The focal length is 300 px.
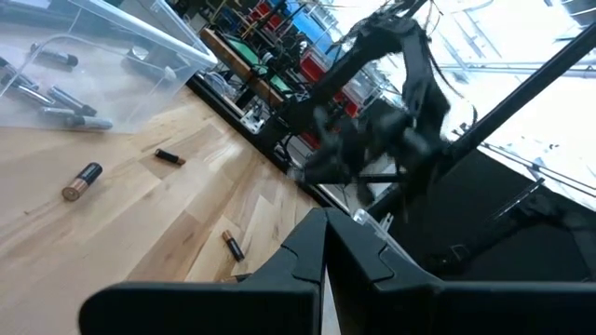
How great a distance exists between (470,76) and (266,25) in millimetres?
3279

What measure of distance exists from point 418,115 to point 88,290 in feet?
1.554

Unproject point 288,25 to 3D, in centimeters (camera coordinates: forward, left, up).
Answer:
(395.4, 15.9, 190.2)

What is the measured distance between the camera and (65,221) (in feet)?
0.828

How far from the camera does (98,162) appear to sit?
1.084ft

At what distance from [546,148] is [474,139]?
3.751m

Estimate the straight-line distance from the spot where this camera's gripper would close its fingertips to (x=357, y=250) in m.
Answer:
0.038

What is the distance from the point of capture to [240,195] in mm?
527

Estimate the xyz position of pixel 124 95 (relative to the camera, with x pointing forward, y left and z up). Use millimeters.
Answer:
(350, 206, 87)

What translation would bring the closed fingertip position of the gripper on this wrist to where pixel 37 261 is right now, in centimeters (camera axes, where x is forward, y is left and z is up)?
(10.5, 19.9, -4.7)

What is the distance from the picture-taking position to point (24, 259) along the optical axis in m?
0.210

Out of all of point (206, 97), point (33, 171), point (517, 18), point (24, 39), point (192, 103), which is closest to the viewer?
point (24, 39)

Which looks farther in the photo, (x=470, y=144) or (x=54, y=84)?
(x=470, y=144)

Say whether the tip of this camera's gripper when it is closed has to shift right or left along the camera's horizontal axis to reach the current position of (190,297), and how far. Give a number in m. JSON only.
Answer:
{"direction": "left", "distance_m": 0.023}

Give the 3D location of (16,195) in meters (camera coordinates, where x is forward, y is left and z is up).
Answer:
(0.237, 0.226, -0.021)

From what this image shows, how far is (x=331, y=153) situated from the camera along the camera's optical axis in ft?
1.666

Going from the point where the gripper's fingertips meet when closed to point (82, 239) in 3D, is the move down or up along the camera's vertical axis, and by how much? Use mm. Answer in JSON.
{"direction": "down", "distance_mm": 40}

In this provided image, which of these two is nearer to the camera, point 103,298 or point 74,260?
point 103,298

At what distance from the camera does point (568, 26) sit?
3.245 metres

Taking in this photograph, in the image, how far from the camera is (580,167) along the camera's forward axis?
3144 mm

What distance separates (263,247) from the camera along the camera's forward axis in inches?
17.92

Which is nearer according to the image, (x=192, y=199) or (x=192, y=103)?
(x=192, y=199)

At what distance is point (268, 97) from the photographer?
74.91 inches

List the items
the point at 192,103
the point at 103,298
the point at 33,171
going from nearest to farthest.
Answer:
the point at 103,298 < the point at 33,171 < the point at 192,103

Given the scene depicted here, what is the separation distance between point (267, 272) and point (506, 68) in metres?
5.410

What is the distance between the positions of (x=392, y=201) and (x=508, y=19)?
446.9cm

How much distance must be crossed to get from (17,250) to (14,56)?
0.149 m
